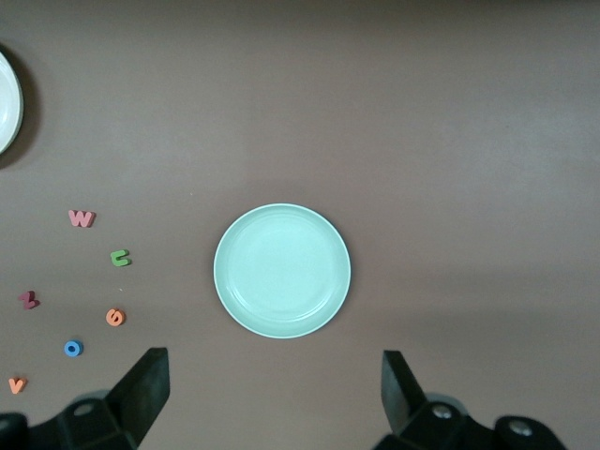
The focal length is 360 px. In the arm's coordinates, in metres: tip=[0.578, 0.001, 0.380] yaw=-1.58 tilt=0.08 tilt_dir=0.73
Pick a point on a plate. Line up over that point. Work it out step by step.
Plate: pixel (282, 260)
Going straight down, the gripper lands at: (306, 251)
Gap right in the image ≈ -0.035 m
Gap up in the image ≈ -0.012 m
Image right, in the arm's axes = (cos(yaw), sin(yaw)) = (cos(-1.58), sin(-1.58)) = (-0.009, -1.000)
Image up, in the arm's axes = (-sin(yaw), cos(yaw)) = (1.000, -0.009)
Move = gap right × image right + gap up × image up = -0.035 × (-0.009, -1.000) + (-0.012) × (1.000, -0.009) = (-0.012, 0.035) m
Target = tip + move = (0.578, 0.001) + (-0.012, 0.035) = (0.566, 0.036) m
Length of the move = √((-0.012)² + 0.035²) = 0.037 m
Lined up to begin with (within 0.02 m)? 0.037 ≥ 0.02, so no
